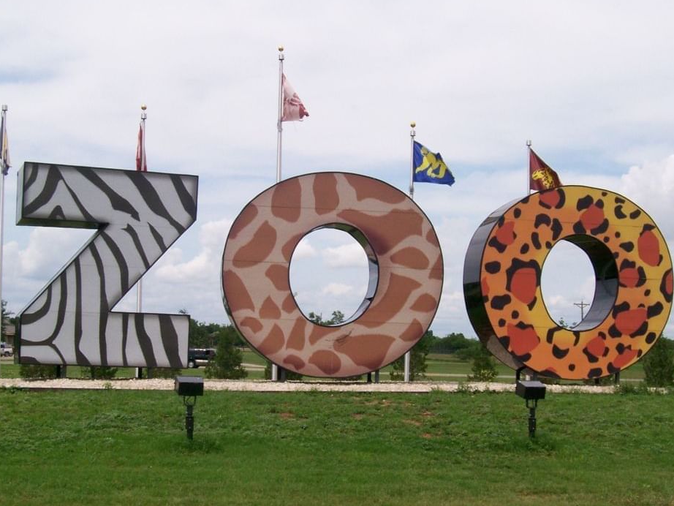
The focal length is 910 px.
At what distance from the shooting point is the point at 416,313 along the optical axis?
20.8 metres

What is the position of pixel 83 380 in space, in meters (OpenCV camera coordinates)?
(-5.62, 2.83, 20.29)

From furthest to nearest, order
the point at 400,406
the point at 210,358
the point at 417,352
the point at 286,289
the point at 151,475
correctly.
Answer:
the point at 210,358, the point at 417,352, the point at 286,289, the point at 400,406, the point at 151,475

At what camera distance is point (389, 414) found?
52.6 feet

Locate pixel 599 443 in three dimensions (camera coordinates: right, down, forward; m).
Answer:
(4.28, 3.10, 14.84)

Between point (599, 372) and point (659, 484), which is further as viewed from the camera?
point (599, 372)

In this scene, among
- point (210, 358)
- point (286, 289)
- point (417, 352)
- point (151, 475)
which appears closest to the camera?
point (151, 475)

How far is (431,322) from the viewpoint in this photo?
21089 mm

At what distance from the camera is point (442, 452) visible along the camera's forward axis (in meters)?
13.8

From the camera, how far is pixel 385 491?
38.1ft

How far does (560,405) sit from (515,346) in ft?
10.0

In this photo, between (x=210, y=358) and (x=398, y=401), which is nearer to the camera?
(x=398, y=401)

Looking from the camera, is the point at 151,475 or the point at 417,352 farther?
the point at 417,352

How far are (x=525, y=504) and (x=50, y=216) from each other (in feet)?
42.2

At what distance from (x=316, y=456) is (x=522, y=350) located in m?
8.80

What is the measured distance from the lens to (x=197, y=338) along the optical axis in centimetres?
6699

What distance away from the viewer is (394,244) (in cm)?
2079

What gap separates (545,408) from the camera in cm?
1726

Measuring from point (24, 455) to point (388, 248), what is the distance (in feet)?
33.0

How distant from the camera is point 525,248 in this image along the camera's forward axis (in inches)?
827

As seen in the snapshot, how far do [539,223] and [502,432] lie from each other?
7512 millimetres

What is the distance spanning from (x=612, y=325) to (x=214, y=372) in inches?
606

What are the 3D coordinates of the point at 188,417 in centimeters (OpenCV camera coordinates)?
(-222, 245, 1367)
